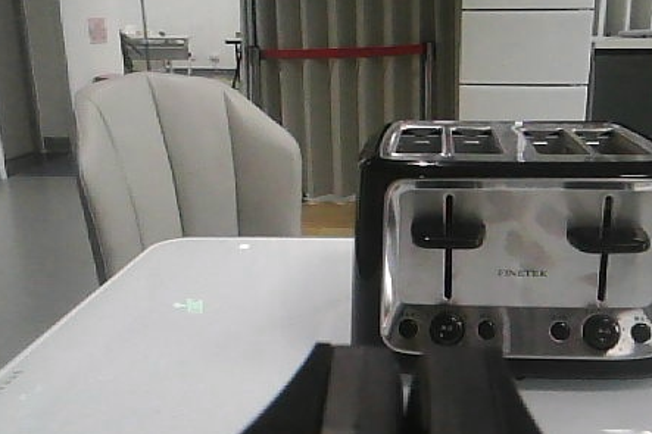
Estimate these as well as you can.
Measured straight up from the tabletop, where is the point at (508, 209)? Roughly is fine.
~14 centimetres
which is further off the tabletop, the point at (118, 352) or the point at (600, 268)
The point at (600, 268)
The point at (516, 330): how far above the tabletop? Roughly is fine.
~5 centimetres
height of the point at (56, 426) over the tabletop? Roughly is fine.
~0 centimetres
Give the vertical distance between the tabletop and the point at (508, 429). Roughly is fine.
~22 centimetres
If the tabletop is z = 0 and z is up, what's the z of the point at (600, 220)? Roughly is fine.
~13 centimetres
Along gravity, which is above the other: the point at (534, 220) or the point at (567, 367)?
The point at (534, 220)
